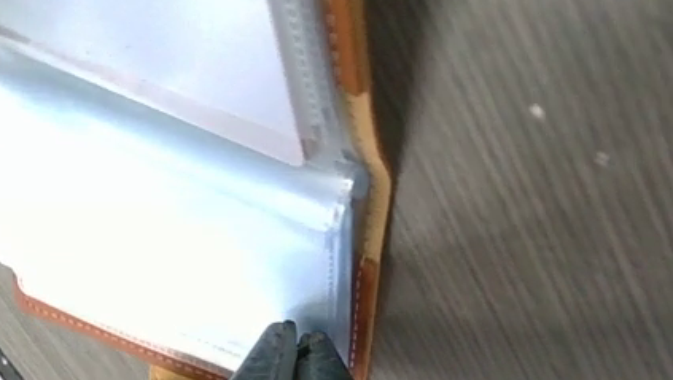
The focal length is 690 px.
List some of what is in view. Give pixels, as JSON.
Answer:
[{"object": "clear sleeve", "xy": [153, 204]}]

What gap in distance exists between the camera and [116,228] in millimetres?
147

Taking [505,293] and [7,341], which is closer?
[505,293]

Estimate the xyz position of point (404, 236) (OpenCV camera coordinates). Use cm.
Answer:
(1.3, 0.9, 12.8)

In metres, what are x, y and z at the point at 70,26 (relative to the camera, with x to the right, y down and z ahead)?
(-0.046, -0.028, 0.120)

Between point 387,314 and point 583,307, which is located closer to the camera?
point 583,307

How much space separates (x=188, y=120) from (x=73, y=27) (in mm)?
25

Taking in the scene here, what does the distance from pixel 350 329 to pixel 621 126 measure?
66 millimetres

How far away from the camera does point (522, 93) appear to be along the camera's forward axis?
0.343ft

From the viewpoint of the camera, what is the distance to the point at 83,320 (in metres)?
0.174

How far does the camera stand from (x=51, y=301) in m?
0.174

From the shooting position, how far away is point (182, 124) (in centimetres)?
12.8

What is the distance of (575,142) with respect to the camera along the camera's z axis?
4.10 inches

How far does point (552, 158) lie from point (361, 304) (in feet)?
0.167

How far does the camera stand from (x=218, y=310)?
14.7cm

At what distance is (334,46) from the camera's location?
4.13 inches

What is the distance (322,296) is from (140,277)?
4.7cm

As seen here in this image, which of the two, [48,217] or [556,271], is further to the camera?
[48,217]
